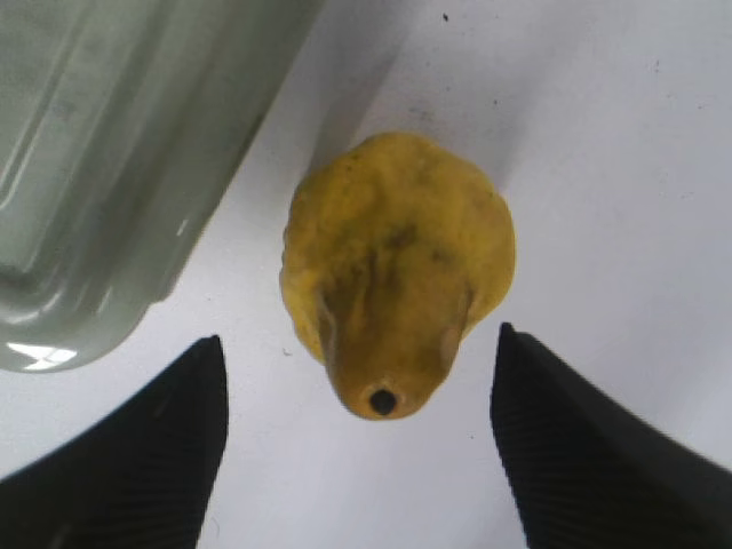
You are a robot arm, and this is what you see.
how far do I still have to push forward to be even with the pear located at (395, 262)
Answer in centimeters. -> I'd say 2.0 cm.
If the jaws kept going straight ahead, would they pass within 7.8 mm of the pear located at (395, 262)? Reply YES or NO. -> NO
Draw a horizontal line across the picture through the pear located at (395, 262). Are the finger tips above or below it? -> The finger tips appear below the pear located at (395, 262) in the picture.
